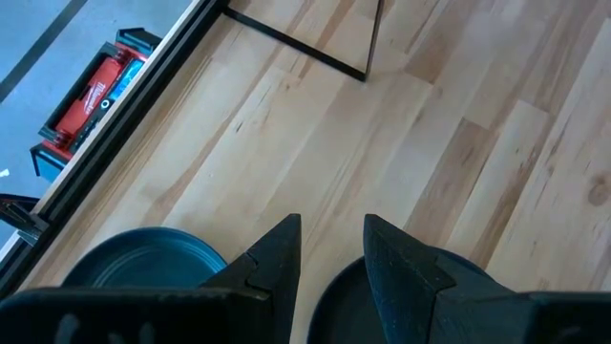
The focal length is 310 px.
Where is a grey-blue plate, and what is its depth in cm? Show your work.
Position in the image: (156, 257)
Edge pixels: (82, 258), (221, 258)
Size in pixels = 221 - 82 = 139 px
Real size ≈ 13.9 cm
Distance = focal length * real size / size in pixels = 310 * 13.9 / 139 = 31.0 cm
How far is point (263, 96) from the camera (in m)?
0.365
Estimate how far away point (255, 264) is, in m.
0.068
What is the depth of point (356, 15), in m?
0.383
